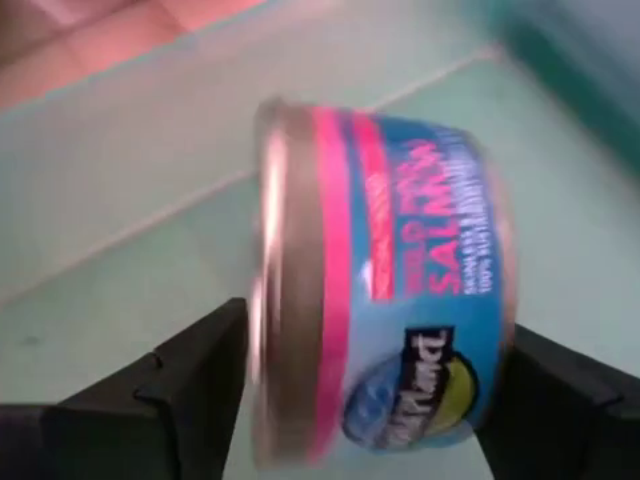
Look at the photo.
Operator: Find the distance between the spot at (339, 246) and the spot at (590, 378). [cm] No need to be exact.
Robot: 4 cm
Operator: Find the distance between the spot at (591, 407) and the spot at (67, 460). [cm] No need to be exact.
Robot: 6 cm
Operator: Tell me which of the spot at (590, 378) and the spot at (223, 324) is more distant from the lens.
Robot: the spot at (223, 324)
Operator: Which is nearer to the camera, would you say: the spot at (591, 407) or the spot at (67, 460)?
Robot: the spot at (67, 460)
